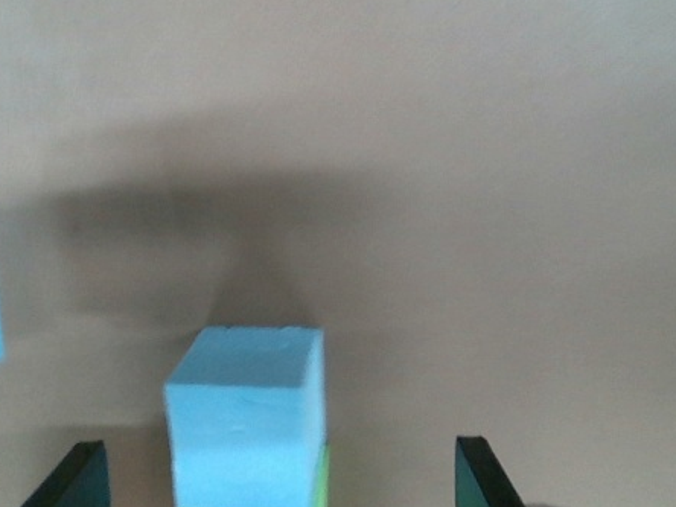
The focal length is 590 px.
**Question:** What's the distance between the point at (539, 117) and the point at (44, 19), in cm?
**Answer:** 22.3

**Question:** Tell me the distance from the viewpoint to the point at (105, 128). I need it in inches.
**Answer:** 10.5

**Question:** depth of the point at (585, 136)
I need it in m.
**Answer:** 0.254

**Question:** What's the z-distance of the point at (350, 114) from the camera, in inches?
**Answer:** 10.1

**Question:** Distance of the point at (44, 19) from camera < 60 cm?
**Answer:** Yes.

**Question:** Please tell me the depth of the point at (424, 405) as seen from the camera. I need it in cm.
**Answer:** 29.5

